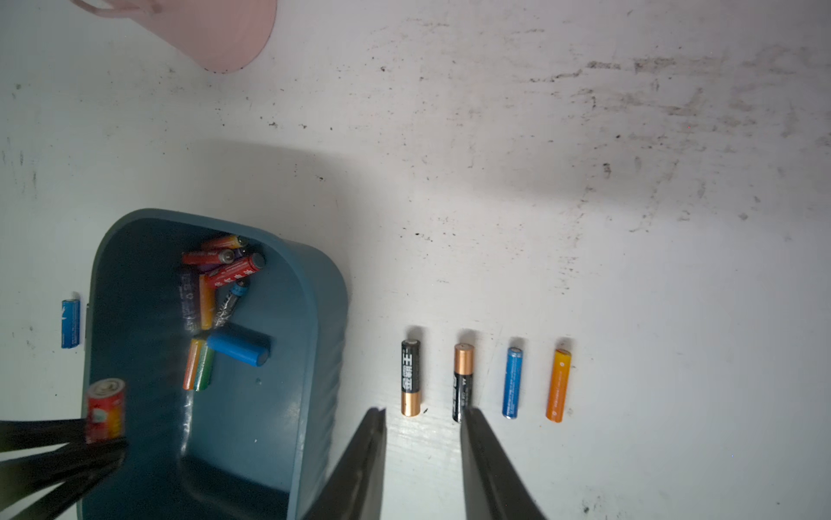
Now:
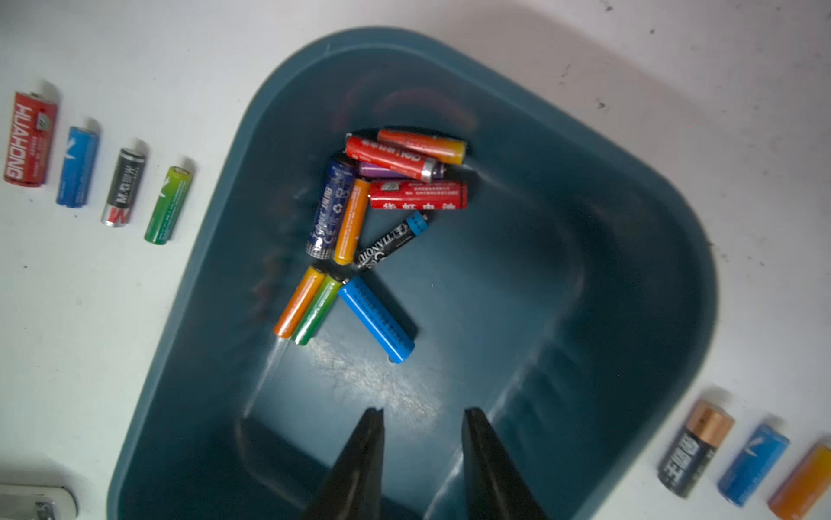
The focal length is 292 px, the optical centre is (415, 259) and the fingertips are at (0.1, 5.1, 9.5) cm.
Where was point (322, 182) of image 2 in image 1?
[175, 284]
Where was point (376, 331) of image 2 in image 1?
[242, 357]
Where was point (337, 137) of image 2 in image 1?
[175, 257]
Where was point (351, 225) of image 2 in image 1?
[203, 303]
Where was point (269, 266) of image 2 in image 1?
[164, 344]
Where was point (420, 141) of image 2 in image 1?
[219, 241]
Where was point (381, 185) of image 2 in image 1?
[209, 273]
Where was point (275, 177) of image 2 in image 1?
[131, 294]
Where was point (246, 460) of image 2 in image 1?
[189, 487]
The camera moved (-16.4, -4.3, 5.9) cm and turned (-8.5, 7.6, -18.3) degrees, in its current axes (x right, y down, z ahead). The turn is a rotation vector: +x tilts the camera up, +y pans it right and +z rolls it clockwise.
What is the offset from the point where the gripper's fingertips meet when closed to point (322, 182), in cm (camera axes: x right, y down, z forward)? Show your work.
In image 1: (175, 284)
Lens distortion: small
Corrected for the turn = (175, 284) rotated by (8.5, -7.6, 18.3) degrees = (109, 146)
Disparity in x = 109 - 322 = -213 px
Pixels from centre = 109 - 415 = -306 px
Depth = (focal length · move right - pixels from centre · move ahead) / disparity = (292 · (-16.4) - (-306) · 5.9) / (-213) = (-4788.8 - (-1805.4)) / (-213) = -2983.4 / (-213) = 14.0 cm
Right of the camera ≈ -4.5 cm
Down from the camera ≈ -3.4 cm
From the fingertips = (right, down, depth) - fingertips = (-4.5, -3.4, 14.0) - (0.1, 5.1, 9.5) = (-4.6, -8.5, 4.5) cm
Is that point where the fingertips would close? no
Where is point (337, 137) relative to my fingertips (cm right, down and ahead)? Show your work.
In image 1: (175, 257)
Lens distortion: small
Corrected for the turn = (175, 257) rotated by (8.5, -7.6, 18.3) degrees = (115, 115)
Disparity in x = 115 - 337 = -222 px
Pixels from centre = 115 - 415 = -300 px
Depth = (focal length · move right - pixels from centre · move ahead) / disparity = (292 · (-16.4) - (-300) · 5.9) / (-222) = (-4788.8 - (-1770)) / (-222) = -3018.8 / (-222) = 13.6 cm
Right of the camera ≈ -3.6 cm
Down from the camera ≈ -5.3 cm
From the fingertips = (right, down, depth) - fingertips = (-3.6, -5.3, 13.6) - (0.1, 5.1, 9.5) = (-3.7, -10.4, 4.1) cm
Is that point where the fingertips would close? no
